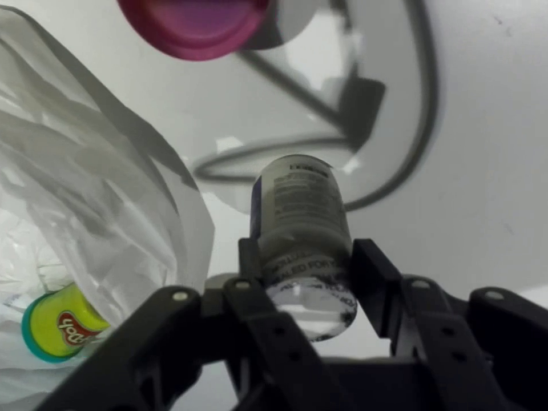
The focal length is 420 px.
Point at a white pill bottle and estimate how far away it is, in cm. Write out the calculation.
Position in the image: (303, 200)
Edge pixels: (282, 156), (325, 339)
Span in the image = sqrt((325 - 282)**2 + (339 - 156)**2) = 188 px
True span ~ 8.8 cm
Depth = focal length * true span / span in the image = 420 * 8.8 / 188 = 19.7 cm
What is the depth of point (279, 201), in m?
0.183
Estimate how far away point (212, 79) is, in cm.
20.2
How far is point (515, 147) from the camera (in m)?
0.196
